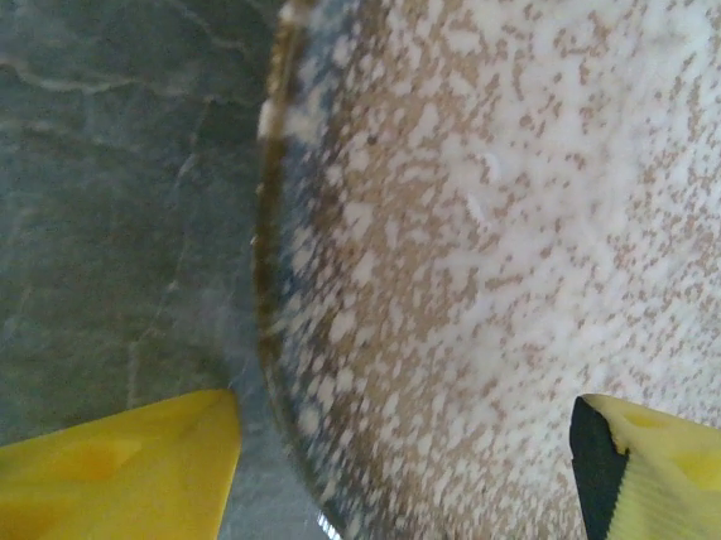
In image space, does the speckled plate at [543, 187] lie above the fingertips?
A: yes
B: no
A
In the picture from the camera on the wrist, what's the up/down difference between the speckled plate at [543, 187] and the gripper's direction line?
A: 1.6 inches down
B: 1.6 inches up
B
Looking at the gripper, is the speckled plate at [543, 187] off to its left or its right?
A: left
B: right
B
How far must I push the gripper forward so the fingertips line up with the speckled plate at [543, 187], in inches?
0.8 inches.
